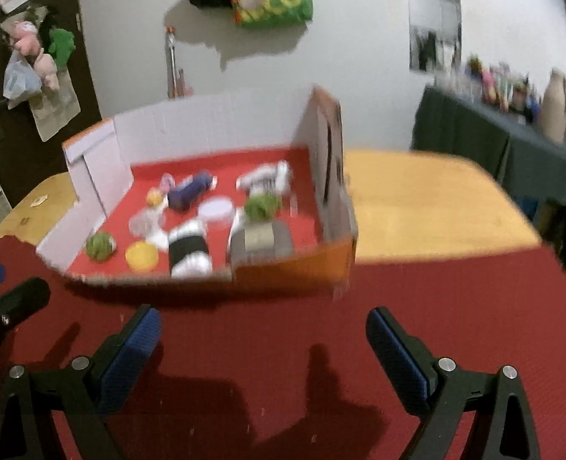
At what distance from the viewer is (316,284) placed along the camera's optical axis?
0.182m

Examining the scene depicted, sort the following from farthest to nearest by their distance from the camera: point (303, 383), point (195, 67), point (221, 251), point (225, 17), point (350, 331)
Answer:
point (195, 67)
point (225, 17)
point (221, 251)
point (350, 331)
point (303, 383)

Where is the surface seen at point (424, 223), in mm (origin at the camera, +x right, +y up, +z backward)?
(155, 8, -254)

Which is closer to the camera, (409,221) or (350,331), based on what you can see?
(350,331)

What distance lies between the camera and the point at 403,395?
0.224 ft

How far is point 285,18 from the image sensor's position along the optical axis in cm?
78.4

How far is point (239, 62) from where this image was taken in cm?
103.2

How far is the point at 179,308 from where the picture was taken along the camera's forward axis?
17.4 centimetres

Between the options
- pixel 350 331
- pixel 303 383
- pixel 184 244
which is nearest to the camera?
pixel 303 383

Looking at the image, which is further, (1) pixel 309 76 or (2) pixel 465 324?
(1) pixel 309 76

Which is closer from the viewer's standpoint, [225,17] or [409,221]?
[409,221]

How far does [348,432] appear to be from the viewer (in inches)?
4.16

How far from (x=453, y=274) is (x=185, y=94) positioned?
1.362 metres

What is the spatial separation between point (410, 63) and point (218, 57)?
0.919 meters

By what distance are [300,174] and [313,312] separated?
19.6 cm

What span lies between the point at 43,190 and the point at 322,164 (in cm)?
58.2

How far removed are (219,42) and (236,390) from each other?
131.2cm

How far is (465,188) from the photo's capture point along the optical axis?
1.035ft

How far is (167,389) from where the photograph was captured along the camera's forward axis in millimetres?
125

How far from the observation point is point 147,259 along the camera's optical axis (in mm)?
196

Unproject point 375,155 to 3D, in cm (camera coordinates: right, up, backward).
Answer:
(15.2, 12.1, -39.3)

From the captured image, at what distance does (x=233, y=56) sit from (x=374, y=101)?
70.5cm

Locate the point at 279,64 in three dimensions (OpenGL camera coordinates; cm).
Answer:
(-0.1, 76.7, -103.0)
